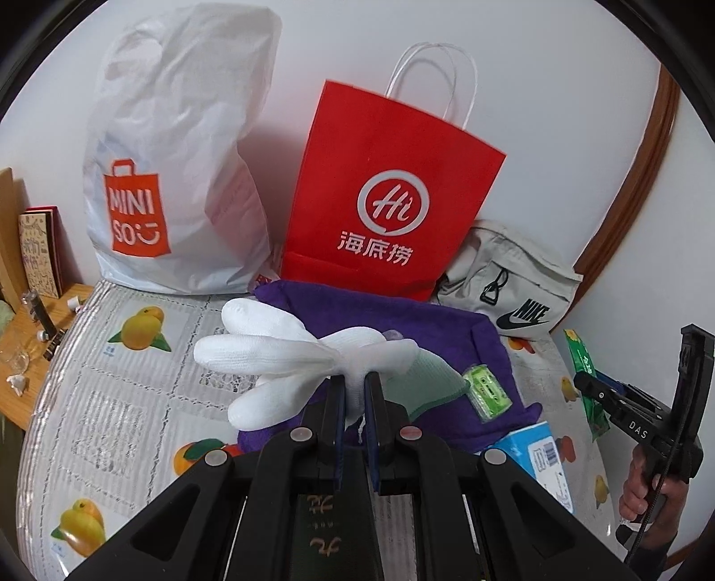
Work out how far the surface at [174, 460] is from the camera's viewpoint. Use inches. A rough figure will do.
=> 7
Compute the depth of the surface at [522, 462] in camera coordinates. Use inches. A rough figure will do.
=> 9
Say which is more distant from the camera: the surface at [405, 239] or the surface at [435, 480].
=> surface at [405, 239]
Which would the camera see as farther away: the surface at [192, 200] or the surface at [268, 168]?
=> surface at [268, 168]
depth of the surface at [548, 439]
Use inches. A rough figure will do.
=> 10
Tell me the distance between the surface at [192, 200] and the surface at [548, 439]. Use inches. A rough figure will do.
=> 18
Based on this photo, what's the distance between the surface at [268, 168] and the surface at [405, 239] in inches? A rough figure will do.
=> 9
